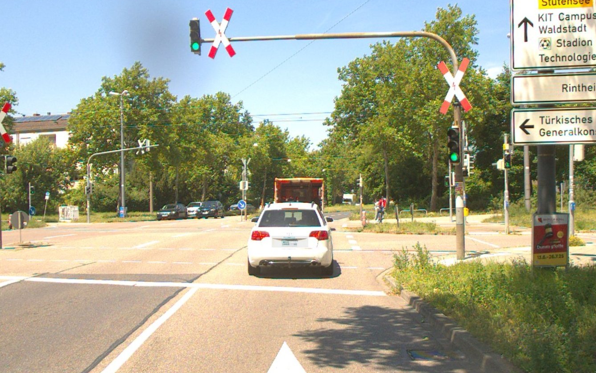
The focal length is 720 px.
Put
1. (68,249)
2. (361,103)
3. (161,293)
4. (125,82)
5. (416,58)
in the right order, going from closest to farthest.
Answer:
(161,293) → (68,249) → (416,58) → (361,103) → (125,82)

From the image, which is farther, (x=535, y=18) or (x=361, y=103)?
(x=361, y=103)

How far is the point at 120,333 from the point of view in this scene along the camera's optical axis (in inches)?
328

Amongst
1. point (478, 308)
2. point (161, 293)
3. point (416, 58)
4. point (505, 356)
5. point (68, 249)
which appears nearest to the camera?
point (505, 356)

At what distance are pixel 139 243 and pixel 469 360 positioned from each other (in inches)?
737

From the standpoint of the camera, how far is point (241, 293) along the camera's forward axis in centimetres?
1186

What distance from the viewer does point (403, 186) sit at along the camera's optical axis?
226 feet

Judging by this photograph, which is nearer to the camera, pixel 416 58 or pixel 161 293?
pixel 161 293

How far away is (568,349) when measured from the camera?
6.63 metres

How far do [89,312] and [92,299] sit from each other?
1296 mm

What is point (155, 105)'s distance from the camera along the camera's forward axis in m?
70.3

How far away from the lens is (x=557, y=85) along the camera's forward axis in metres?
12.4

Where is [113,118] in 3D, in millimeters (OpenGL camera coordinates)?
(-17110, 6008, -66580)

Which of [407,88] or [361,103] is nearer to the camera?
[407,88]

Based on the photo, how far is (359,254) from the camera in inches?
753

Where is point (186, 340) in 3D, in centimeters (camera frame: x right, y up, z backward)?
(-123, -161, -790)

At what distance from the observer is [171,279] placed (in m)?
14.0

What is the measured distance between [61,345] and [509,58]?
874 cm

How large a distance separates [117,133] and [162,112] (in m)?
7.68

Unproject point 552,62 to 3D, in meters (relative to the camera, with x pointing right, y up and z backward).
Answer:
(4.35, 2.02, -12.40)

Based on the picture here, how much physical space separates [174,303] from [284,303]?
5.33 ft

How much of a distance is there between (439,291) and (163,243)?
48.4ft

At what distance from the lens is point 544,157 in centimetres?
6244
